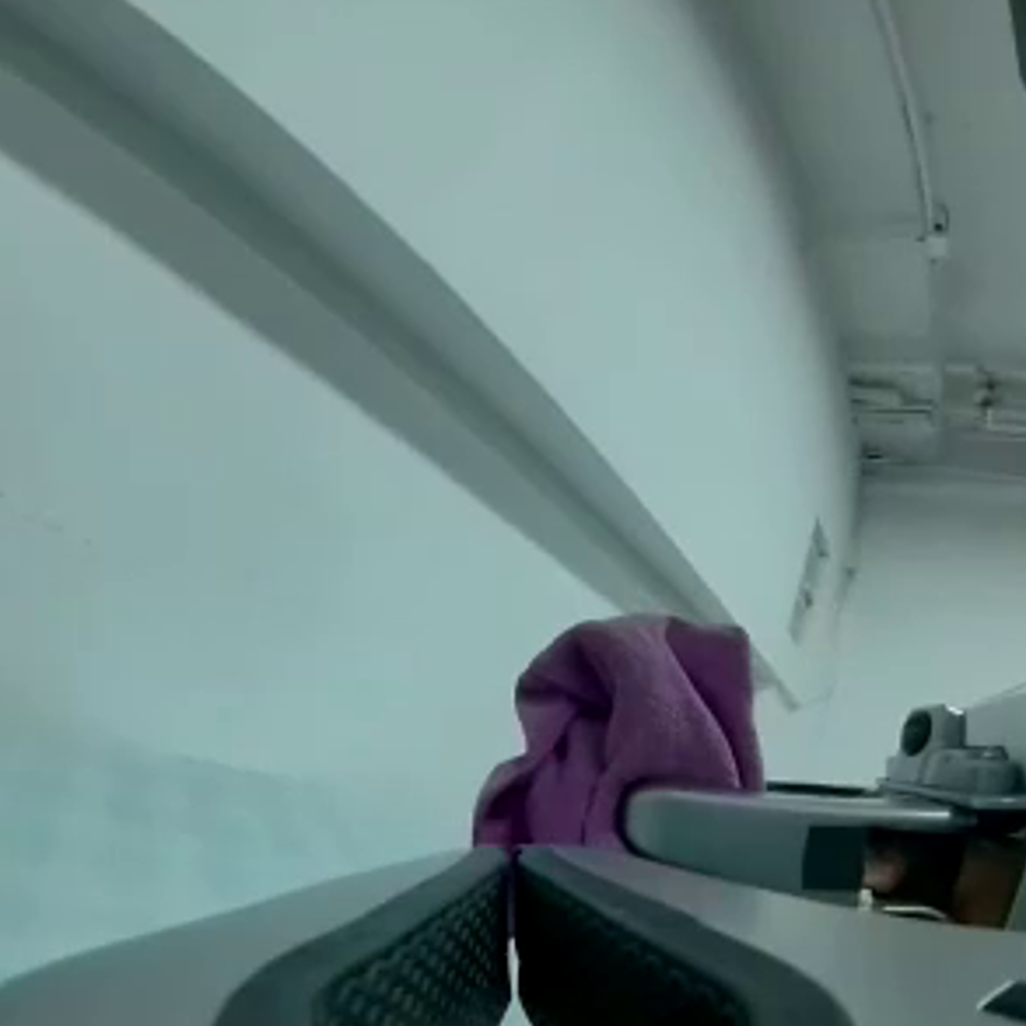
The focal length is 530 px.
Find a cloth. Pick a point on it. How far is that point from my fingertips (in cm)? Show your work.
Where the fingertips would meet: at (536, 835), depth ≈ 11.0 cm
Cloth: at (618, 726), depth ≈ 17.1 cm
Forward = object depth − fingertip depth = 17.1 − 11.0 = 6.1 cm
Right of the fingertips ≈ 3.1 cm
Down from the fingertips ≈ -0.9 cm
Distance = √(forward² + right² + down²) = √(6.1² + 3.1² + (-0.9)²) = 6.9 cm
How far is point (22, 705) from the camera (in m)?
0.491
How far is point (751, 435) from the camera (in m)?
1.437
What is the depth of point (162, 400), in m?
0.552
